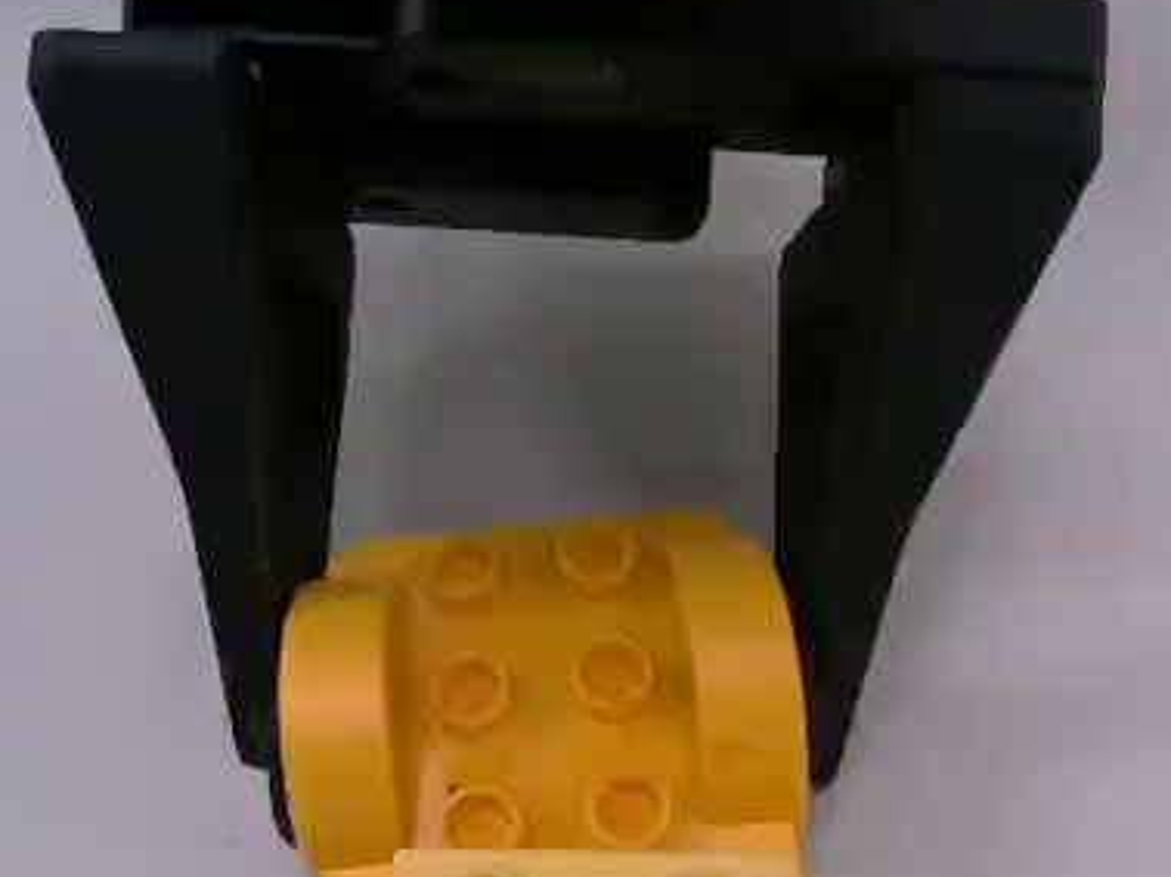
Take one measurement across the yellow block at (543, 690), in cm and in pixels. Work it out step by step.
Physical span ~ 5.2 cm
Edges: (279, 707), (796, 675)
Span in pixels = sqrt((796 - 279)**2 + (707 - 675)**2) = 518 px
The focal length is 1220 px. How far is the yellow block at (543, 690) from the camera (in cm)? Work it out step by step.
Depth = focal length * physical span / span in pixels = 1220 * 5.2 / 518 = 12.2 cm
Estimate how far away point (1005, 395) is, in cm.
19.0
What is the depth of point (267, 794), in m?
0.16
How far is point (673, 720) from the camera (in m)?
0.13
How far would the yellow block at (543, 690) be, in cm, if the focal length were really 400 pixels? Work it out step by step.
Depth = focal length * physical span / span in pixels = 400 * 5.2 / 518 = 4.0 cm
